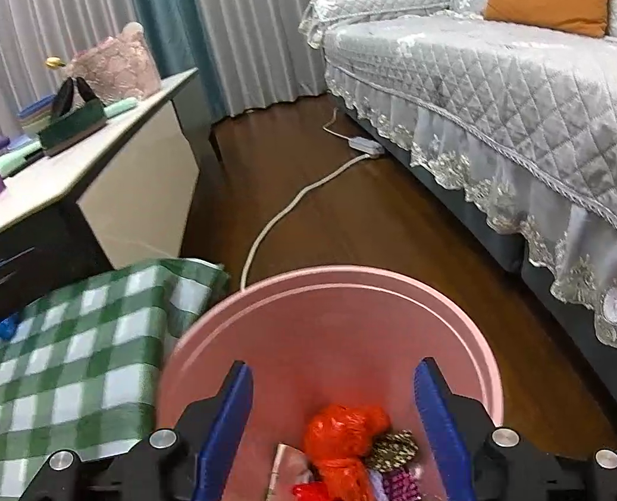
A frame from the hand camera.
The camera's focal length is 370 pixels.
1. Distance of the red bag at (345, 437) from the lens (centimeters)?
35 cm
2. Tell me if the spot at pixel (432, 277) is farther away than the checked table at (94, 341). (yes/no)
yes
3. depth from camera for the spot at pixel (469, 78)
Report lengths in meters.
0.47 m
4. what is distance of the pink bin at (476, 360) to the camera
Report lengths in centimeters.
22 cm
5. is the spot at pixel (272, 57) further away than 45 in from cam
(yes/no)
yes
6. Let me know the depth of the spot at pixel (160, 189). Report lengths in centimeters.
59 cm
